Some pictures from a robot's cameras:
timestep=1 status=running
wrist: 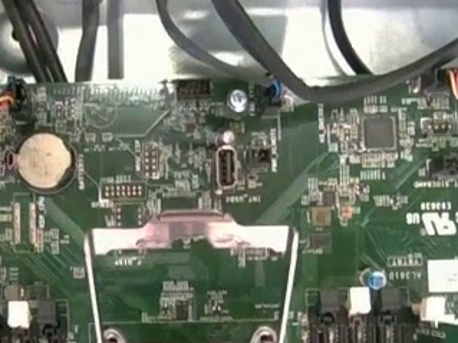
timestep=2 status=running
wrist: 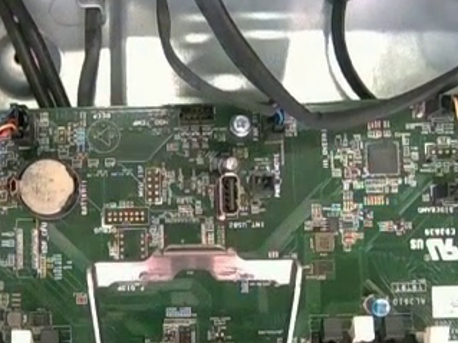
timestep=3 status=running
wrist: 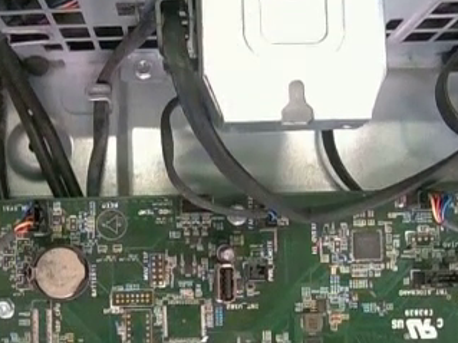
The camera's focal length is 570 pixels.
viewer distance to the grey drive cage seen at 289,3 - 6.2 in
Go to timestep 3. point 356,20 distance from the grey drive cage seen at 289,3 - 0.7 in
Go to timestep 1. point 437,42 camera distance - 9.5 in
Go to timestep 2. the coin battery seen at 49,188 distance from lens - 7.8 in
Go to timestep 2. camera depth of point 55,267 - 7.9 in
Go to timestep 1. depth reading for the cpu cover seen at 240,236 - 8.1 in
